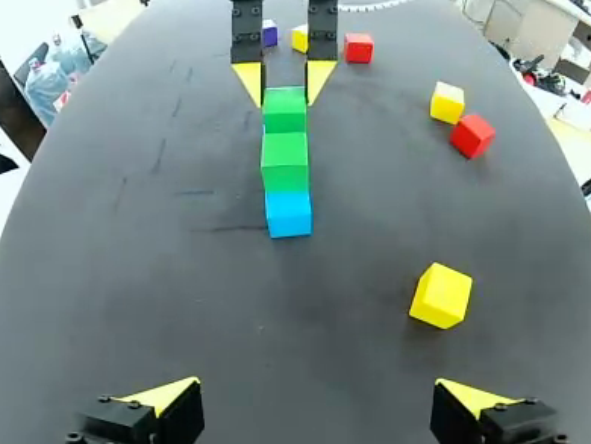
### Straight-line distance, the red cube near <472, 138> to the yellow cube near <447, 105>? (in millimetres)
About 49mm.

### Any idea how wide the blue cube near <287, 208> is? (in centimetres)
About 3.1cm.

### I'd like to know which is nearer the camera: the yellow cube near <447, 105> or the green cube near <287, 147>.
The green cube.

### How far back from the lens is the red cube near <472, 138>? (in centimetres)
About 25.7cm.

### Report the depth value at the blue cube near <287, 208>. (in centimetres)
About 21.3cm.

